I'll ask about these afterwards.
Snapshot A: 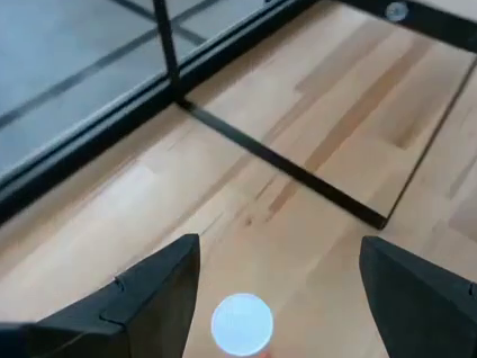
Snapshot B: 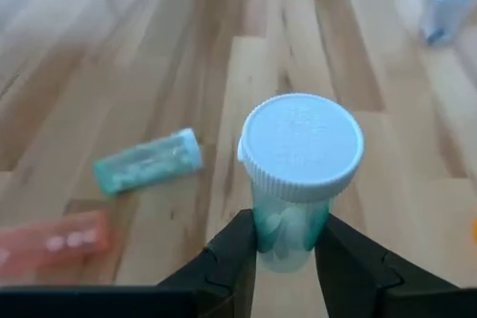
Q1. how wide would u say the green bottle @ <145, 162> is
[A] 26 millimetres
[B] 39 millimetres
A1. [A]

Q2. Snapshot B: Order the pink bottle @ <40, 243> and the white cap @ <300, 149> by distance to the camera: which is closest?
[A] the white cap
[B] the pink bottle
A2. [A]

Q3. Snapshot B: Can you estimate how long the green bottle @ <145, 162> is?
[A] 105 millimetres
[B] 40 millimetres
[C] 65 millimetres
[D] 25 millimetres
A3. [C]

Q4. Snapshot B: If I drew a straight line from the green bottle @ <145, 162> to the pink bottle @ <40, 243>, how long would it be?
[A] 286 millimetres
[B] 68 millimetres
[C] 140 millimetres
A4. [B]

